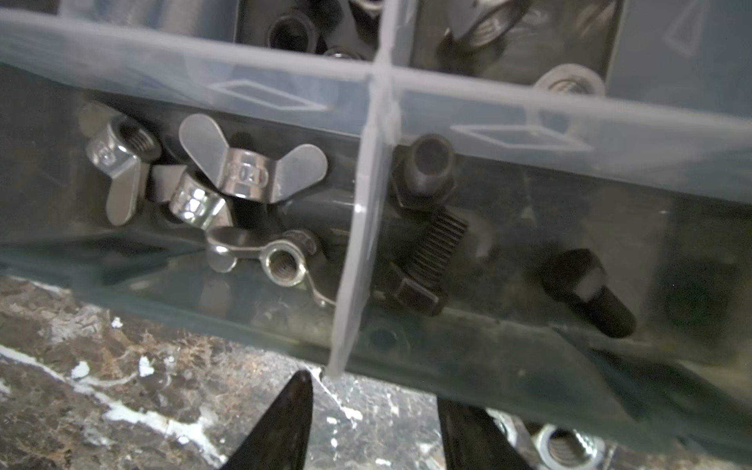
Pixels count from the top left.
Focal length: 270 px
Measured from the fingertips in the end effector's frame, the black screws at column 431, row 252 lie 2.1 cm right, 4.0 cm up and 1.9 cm forward.
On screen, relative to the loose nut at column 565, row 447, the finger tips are higher.
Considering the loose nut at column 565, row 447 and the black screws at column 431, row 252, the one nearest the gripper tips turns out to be the black screws.
